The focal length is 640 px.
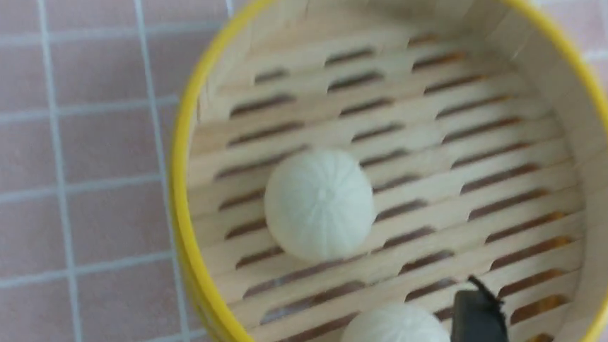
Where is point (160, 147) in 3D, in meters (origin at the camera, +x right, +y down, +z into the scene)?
(-0.075, -0.012, 0.345)

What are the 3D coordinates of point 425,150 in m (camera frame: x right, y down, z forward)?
(0.064, -0.011, 0.336)

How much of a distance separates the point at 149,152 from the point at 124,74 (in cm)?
4.5

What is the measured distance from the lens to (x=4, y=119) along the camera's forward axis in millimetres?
337

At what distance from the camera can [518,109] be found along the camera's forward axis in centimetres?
35.0

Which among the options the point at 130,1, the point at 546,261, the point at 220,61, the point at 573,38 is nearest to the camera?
the point at 220,61

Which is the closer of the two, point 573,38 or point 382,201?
point 382,201

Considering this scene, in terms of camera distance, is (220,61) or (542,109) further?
(542,109)

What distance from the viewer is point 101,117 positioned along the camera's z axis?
1.130 feet

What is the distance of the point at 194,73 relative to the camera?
28.7cm

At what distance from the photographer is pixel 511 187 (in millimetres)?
337

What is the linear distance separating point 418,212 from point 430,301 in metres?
0.046

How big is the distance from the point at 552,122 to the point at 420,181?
0.286 ft

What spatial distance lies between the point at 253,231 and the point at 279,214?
0.108ft

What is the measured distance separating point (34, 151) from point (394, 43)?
0.194 metres

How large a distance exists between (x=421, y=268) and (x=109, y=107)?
18.3 centimetres

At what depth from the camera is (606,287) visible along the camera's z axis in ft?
0.972

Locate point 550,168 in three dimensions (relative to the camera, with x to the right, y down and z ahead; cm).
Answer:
(13.6, -0.1, 34.2)

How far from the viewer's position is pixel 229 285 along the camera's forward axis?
303 mm

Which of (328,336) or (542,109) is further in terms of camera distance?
(542,109)

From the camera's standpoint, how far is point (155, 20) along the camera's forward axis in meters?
0.363

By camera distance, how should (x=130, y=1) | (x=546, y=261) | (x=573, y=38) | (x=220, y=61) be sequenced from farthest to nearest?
(x=573, y=38), (x=130, y=1), (x=546, y=261), (x=220, y=61)

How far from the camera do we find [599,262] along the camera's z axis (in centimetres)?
31.3
